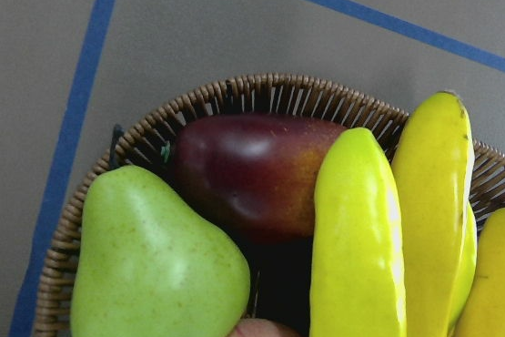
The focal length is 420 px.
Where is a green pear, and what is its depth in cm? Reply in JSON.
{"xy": [162, 282], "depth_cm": 15.6}
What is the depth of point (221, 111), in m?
0.21
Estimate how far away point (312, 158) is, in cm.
18.8
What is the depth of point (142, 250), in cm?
15.9
